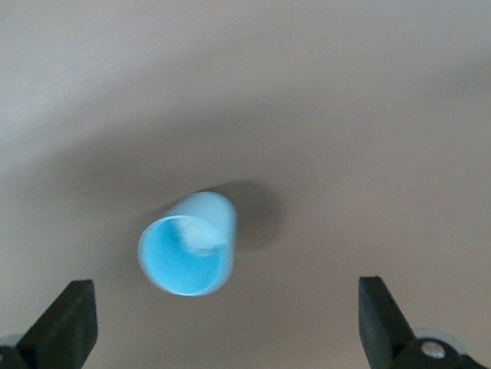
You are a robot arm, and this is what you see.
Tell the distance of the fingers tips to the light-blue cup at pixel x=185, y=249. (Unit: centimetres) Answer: 27.4 cm.
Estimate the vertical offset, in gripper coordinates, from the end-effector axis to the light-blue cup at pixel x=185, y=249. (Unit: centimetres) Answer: Down by 9.2 cm.
